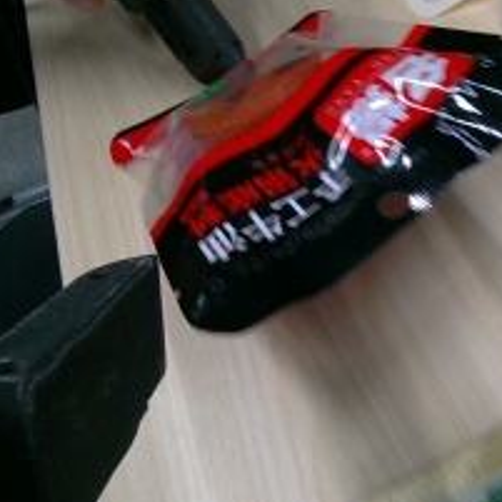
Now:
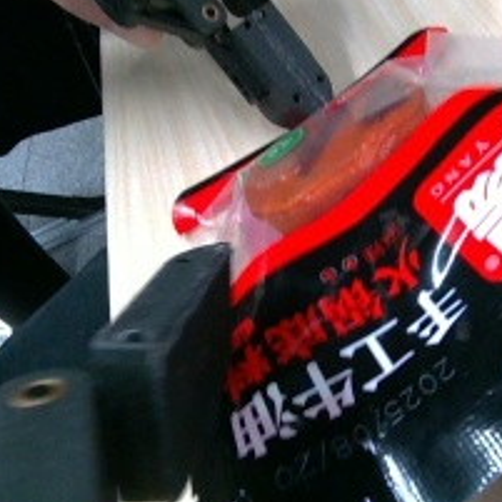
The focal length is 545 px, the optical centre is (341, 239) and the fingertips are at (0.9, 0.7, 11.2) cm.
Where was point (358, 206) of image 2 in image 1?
[276, 123]
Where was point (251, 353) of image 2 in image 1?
[208, 208]
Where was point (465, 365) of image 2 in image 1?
[351, 208]
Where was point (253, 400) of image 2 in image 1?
[214, 232]
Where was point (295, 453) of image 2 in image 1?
[248, 257]
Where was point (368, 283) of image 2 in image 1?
[285, 168]
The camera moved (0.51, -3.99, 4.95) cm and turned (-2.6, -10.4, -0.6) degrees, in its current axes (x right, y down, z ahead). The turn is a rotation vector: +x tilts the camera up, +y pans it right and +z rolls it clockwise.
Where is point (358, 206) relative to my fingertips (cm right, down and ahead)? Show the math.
Same point in image 1: (276, 123)
Lens distortion: small
Corrected for the turn = (276, 123) rotated by (2.6, 10.4, 0.6) degrees = (376, 97)
Parallax in y = 97 - 206 = -109 px
Pixels from centre = 97 - 239 = -142 px
Depth = (focal length * move down - pixels from centre * move ahead) / parallax = (545 * (-3.99) - (-142) * 4.95) / (-109) = (-2174.55 - (-702.9)) / (-109) = -1471.65 / (-109) = 13.5 cm
Right of the camera = (x - centre x) * depth / focal length = (358 - 341) * 13.5 / 545 = 0.4 cm
Down from the camera = (y - centre y) * depth / focal length = (206 - 239) * 13.5 / 545 = -0.8 cm
Offset = (right, down, depth) - fingertips = (0.4, -0.8, 13.5) - (0.9, 0.7, 11.2) = (-0.5, -1.5, 2.3) cm
Is that point where the fingertips would close? no
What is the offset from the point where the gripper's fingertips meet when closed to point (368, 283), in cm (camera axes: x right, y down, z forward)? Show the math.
Same point in image 1: (285, 168)
Lens distortion: small
Corrected for the turn = (285, 168) rotated by (2.6, 10.4, 0.6) degrees = (385, 143)
Parallax in y = 143 - 283 = -140 px
Pixels from centre = 143 - 239 = -96 px
Depth = (focal length * move down - pixels from centre * move ahead) / parallax = (545 * (-3.99) - (-96) * 4.95) / (-140) = (-2174.55 - (-475.2)) / (-140) = -1699.35 / (-140) = 12.1 cm
Right of the camera = (x - centre x) * depth / focal length = (368 - 341) * 12.1 / 545 = 0.6 cm
Down from the camera = (y - centre y) * depth / focal length = (283 - 239) * 12.1 / 545 = 1.0 cm
Offset = (right, down, depth) - fingertips = (0.6, 1.0, 12.1) - (0.9, 0.7, 11.2) = (-0.3, 0.3, 0.9) cm
Is that point where the fingertips would close? maybe
